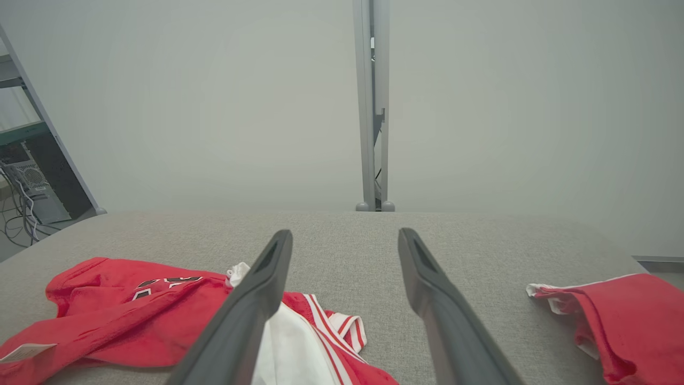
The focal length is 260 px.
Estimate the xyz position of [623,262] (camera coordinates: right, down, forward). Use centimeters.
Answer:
(37.3, 6.6, 33.1)

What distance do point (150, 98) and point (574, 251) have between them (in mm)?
993

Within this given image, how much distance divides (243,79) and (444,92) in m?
0.50

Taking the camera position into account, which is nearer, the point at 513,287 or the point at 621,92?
the point at 513,287

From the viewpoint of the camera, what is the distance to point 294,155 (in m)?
0.75

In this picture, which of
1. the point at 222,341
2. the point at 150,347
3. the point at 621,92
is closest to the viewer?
the point at 222,341

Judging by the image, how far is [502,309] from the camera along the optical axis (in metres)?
0.27

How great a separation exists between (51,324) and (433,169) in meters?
0.75

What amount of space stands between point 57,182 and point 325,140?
1.66m

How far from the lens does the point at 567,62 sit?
54.0cm

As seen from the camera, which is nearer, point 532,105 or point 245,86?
point 532,105

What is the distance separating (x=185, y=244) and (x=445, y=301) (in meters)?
0.45

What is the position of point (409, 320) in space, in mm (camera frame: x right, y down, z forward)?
(68, 108, 265)

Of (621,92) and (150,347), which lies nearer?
(150,347)

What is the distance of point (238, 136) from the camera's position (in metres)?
0.74

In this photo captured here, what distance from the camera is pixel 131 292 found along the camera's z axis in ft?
0.96

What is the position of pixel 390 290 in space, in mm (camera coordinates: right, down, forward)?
(56, 88, 302)

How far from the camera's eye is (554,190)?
2.237ft

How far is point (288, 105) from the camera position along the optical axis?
68.1 cm

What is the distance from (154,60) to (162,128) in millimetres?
179

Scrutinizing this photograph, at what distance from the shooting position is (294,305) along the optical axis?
0.816 ft

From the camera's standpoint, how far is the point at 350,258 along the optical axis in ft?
1.17

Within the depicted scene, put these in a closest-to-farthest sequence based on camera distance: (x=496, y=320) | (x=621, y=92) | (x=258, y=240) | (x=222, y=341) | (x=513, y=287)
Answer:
(x=222, y=341)
(x=496, y=320)
(x=513, y=287)
(x=258, y=240)
(x=621, y=92)
